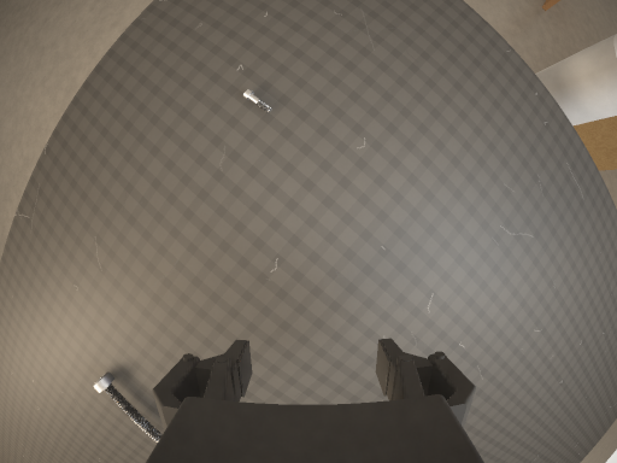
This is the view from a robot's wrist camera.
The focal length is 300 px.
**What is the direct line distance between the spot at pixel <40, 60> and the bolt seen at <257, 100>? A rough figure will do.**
They're about 174 centimetres apart.

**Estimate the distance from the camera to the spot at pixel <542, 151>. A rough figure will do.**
Looks like 17 centimetres.

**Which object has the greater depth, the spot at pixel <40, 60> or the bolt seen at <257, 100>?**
The spot at pixel <40, 60> is further away.

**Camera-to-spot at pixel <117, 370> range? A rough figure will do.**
The spot at pixel <117, 370> sits about 18 centimetres away.

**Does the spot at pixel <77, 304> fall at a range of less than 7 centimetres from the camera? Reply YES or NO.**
NO

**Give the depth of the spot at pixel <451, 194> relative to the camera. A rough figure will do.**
I'd say 17 centimetres.

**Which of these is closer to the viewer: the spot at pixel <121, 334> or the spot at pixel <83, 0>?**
the spot at pixel <121, 334>

